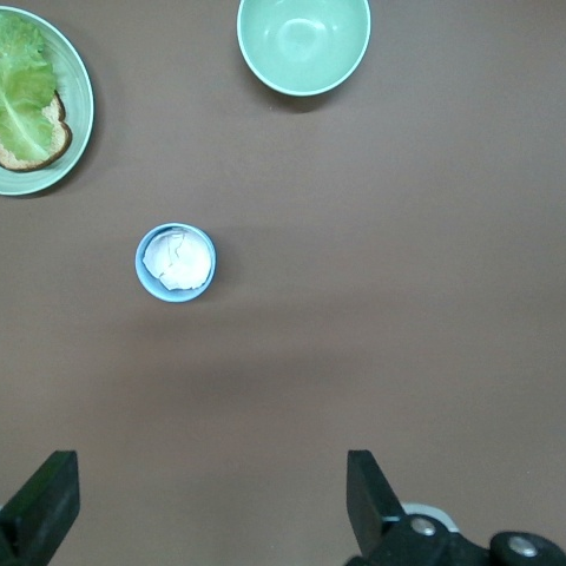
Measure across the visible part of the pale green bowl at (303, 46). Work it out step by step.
Actual size: about 13.2 cm
Opposite edges: (241, 48), (366, 48)
Size in the image = 366 - 241 = 125 px
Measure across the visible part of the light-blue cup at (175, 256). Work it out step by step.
Actual size: about 8.7 cm
Opposite edges: (175, 223), (175, 302)
Size in the image = 302 - 223 = 79 px
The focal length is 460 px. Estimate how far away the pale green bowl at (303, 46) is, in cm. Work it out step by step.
Depth = focal length * actual size / size in the image = 460 * 13.2 / 125 = 48.6 cm
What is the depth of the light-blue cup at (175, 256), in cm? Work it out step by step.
Depth = focal length * actual size / size in the image = 460 * 8.7 / 79 = 50.7 cm
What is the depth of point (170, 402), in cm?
59.3
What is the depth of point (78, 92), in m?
0.518
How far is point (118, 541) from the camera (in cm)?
63.1
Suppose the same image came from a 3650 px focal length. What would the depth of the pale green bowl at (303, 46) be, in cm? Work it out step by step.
Depth = focal length * actual size / size in the image = 3650 * 13.2 / 125 = 385.4 cm
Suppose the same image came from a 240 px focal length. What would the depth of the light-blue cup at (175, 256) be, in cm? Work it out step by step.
Depth = focal length * actual size / size in the image = 240 * 8.7 / 79 = 26.4 cm
